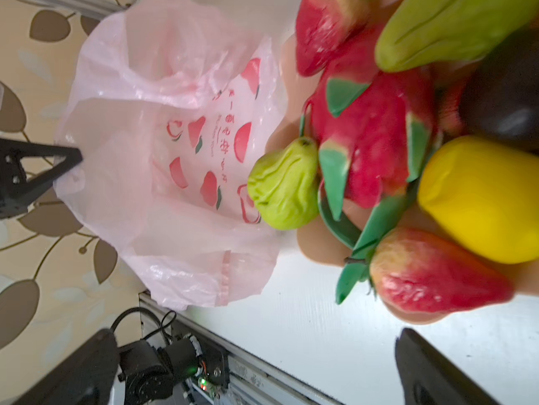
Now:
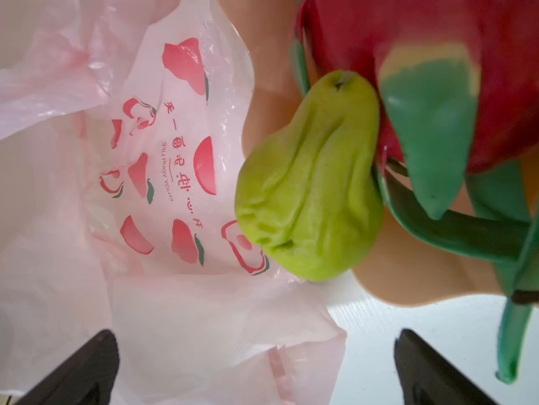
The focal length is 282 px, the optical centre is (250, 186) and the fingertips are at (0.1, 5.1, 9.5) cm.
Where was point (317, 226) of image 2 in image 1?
[281, 199]
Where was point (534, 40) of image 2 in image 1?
[378, 159]
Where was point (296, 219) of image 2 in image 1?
[273, 192]
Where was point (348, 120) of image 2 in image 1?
[302, 160]
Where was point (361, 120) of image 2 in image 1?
[306, 162]
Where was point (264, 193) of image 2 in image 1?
[264, 175]
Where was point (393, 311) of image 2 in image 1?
[307, 262]
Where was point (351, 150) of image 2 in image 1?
[300, 172]
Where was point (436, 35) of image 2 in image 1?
[340, 142]
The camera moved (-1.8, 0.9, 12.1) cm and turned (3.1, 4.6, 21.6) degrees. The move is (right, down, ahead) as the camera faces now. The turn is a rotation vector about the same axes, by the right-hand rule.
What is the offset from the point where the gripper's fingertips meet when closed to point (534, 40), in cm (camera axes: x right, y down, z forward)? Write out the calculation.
In image 1: (378, 159)
Lens distortion: small
Without the rotation = (378, 159) rotated by (-3.1, -4.6, -21.6) degrees = (336, 135)
Parallax in x = 336 - 534 = -198 px
Pixels from centre = 336 - 250 = 86 px
Depth = (focal length * move right - pixels from centre * move ahead) / parallax = (282 * (-1.8) - 86 * 12.1) / (-198) = (-507.6 - 1040.6) / (-198) = -1548.2 / (-198) = 7.8 cm
Right of the camera ≈ 7.9 cm
Down from the camera ≈ -3.8 cm
From the fingertips = (right, down, depth) - fingertips = (7.9, -3.8, 7.8) - (0.1, 5.1, 9.5) = (7.8, -8.9, -1.7) cm
Between the fingers? no
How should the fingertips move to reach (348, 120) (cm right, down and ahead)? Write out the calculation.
In image 1: (302, 160)
Lens distortion: small
Without the rotation = (302, 160) rotated by (-3.1, -4.6, -21.6) degrees = (269, 162)
Parallax in x = 269 - 348 = -79 px
Pixels from centre = 269 - 250 = 19 px
Depth = (focal length * move right - pixels from centre * move ahead) / parallax = (282 * (-1.8) - 19 * 12.1) / (-79) = (-507.6 - 229.9) / (-79) = -737.5 / (-79) = 9.3 cm
Right of the camera ≈ 3.3 cm
Down from the camera ≈ -2.0 cm
From the fingertips = (right, down, depth) - fingertips = (3.3, -2.0, 9.3) - (0.1, 5.1, 9.5) = (3.2, -7.1, -0.2) cm
Between the fingers? no
